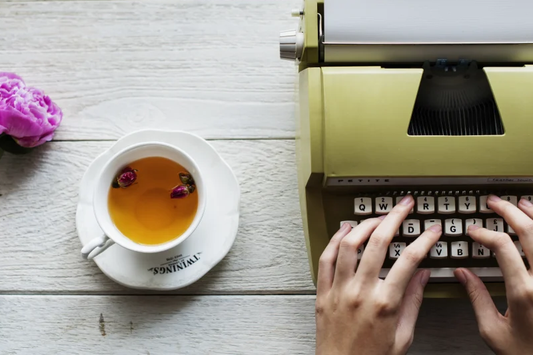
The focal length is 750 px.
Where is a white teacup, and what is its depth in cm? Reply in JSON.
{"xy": [106, 186], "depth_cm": 68.2}
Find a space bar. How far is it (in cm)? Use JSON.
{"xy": [450, 274], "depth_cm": 66.0}
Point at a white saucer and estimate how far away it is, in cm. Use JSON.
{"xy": [192, 247], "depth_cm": 71.6}
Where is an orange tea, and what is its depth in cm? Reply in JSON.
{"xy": [151, 202], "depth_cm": 70.1}
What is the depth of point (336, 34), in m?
0.632
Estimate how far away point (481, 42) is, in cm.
63.3
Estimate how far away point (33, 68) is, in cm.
76.8
